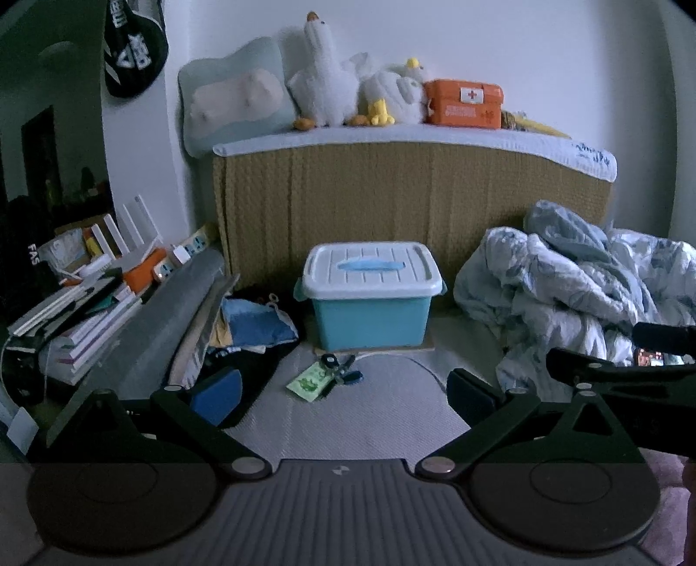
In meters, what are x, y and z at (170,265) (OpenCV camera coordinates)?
(-0.437, -0.066, 0.738)

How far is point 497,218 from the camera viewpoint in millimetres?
756

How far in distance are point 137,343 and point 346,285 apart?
14.87 inches

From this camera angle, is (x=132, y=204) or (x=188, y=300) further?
(x=132, y=204)

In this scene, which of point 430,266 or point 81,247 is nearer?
point 430,266

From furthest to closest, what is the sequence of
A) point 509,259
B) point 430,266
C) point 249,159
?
1. point 249,159
2. point 430,266
3. point 509,259

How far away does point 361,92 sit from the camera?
717 mm

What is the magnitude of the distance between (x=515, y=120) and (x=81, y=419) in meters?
1.013

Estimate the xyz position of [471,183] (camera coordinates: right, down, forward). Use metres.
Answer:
(0.311, -0.265, 0.725)

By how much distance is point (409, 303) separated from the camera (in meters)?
0.602

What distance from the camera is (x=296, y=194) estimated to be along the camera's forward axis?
743 millimetres

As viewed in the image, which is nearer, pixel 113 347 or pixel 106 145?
pixel 113 347

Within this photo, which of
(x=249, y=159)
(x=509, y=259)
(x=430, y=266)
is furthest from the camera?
(x=249, y=159)

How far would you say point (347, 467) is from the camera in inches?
2.35

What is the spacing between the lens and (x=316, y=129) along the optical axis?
2.329 feet

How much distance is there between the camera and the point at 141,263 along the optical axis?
685mm

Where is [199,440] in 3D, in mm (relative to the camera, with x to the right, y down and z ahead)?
(-35, 35, 66)

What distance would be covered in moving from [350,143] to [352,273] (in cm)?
31.3

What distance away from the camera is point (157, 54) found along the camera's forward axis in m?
0.557

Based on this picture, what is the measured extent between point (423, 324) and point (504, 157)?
0.469m

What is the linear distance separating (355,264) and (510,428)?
1.919ft

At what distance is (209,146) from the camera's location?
2.386 ft

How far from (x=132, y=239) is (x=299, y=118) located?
1.845ft
